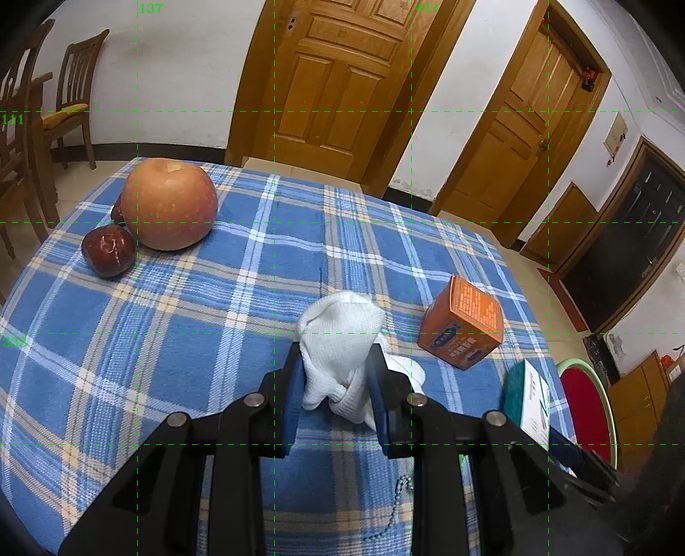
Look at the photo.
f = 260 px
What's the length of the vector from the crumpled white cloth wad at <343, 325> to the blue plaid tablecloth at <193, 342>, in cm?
around 9.2 centimetres
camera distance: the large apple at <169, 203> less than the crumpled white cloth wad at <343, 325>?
no
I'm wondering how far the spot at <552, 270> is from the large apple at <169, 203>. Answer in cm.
around 321.4 centimetres
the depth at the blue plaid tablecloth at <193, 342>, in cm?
around 13.2 centimetres
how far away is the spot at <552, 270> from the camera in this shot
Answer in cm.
around 220.2 centimetres
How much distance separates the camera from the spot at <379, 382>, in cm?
around 8.6 centimetres
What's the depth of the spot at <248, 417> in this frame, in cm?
around 6.7 centimetres
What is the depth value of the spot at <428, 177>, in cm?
around 150.2 centimetres
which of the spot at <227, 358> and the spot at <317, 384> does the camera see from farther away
the spot at <227, 358>
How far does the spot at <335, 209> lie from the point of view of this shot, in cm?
around 27.4 centimetres
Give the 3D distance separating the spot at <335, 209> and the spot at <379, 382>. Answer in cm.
around 22.0 centimetres
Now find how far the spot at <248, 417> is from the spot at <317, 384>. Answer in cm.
around 4.2 centimetres
